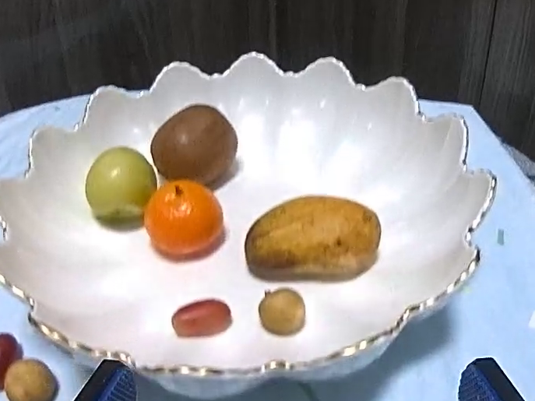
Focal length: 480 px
If the tangerine at (184, 219) and the mango swapped places, would the tangerine at (184, 219) end up farther right in the picture? yes
If you pan a magnifier upward starting at the photo's bottom edge, which of the kiwi or the mango does it pass over first? the mango
Would shifting the mango a little to the left in the picture bring it closer to the tangerine at (184, 219) there? yes
